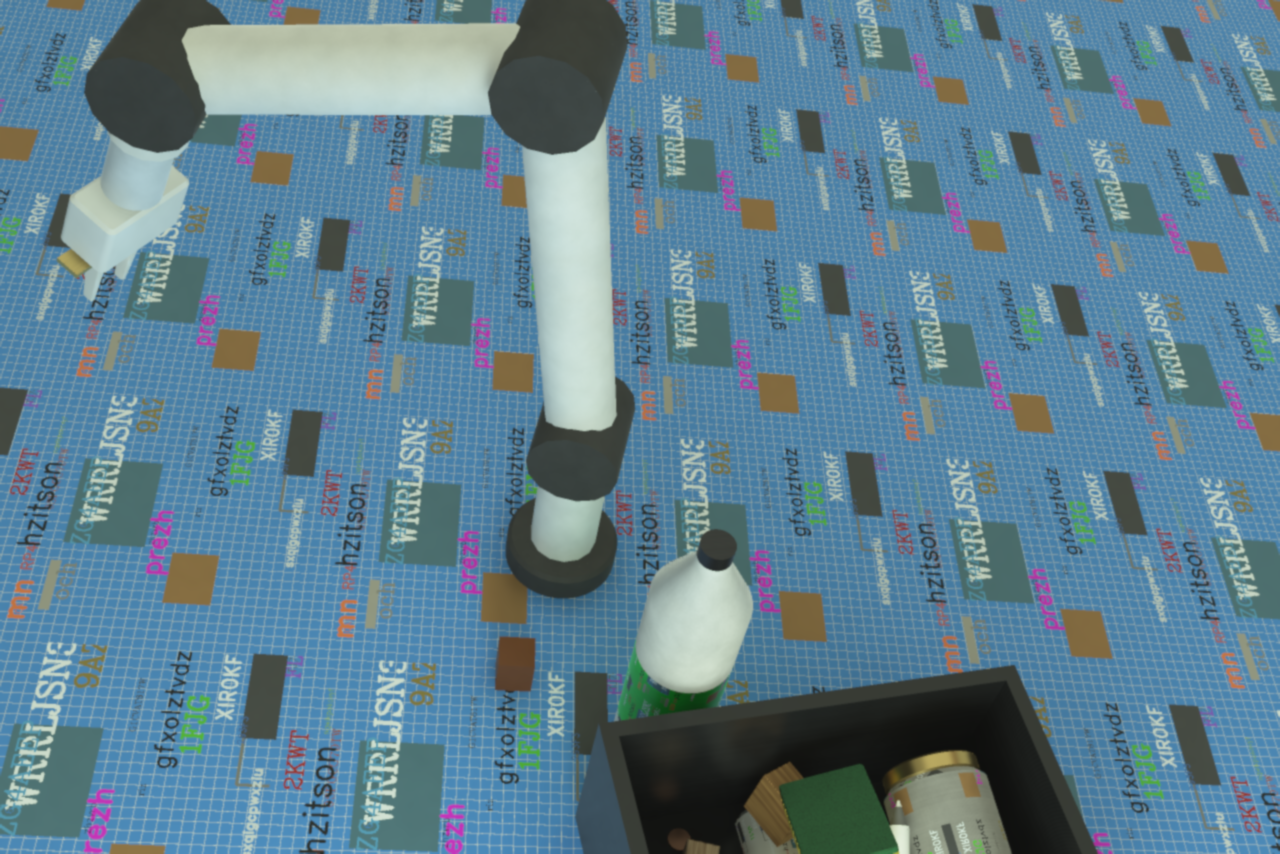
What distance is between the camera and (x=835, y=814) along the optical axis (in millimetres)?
1247

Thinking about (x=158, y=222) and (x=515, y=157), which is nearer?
(x=158, y=222)

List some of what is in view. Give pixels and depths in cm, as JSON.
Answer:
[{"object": "jar", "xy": [946, 804], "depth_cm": 125.9}, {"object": "bottle", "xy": [688, 632], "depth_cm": 124.7}]

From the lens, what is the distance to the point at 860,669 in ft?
5.040

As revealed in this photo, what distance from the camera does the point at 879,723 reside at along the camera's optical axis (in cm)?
135.4

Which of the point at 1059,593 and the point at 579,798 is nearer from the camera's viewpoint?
the point at 579,798

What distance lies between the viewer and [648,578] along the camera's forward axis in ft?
5.150

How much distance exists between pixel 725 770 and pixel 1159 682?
51.3cm

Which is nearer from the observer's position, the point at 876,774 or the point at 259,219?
the point at 876,774

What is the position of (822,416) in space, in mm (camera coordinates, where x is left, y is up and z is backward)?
(-208, 12, -1750)

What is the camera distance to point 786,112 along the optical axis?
2.105m

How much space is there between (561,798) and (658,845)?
9.8 cm

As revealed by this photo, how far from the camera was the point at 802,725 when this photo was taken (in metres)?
1.321

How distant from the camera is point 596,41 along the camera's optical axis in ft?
3.604

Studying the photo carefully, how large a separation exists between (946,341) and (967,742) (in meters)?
0.588

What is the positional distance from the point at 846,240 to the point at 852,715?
795 millimetres

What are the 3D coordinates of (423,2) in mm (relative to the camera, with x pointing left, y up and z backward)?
(302, 593, -2146)

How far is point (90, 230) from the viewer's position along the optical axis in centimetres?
126.1
